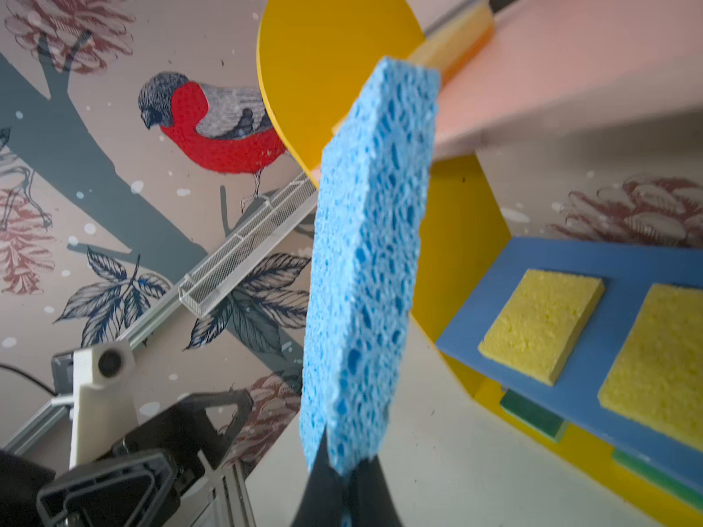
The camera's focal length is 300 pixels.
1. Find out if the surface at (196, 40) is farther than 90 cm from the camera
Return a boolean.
False
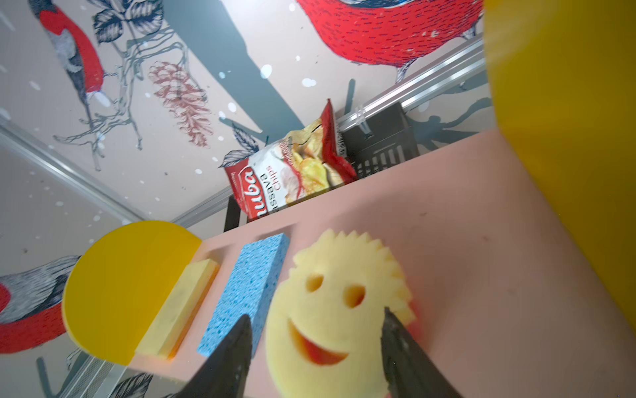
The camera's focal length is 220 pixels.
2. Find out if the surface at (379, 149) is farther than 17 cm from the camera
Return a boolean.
True
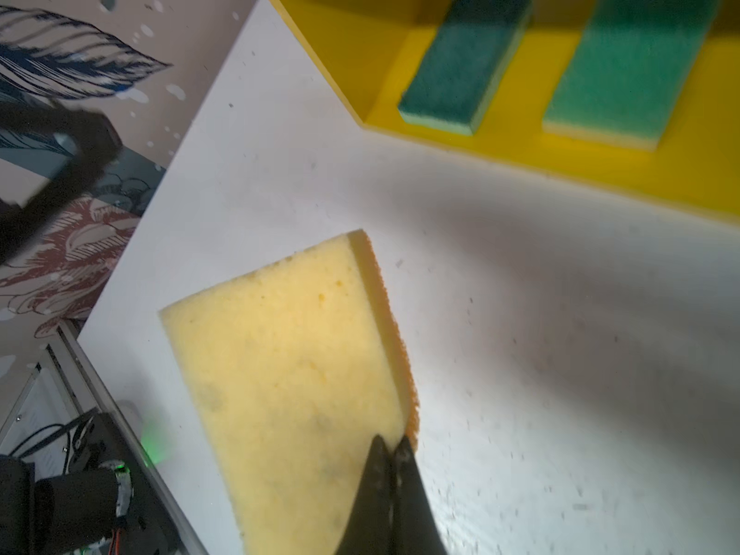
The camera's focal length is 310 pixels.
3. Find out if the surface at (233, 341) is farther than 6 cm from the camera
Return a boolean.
True
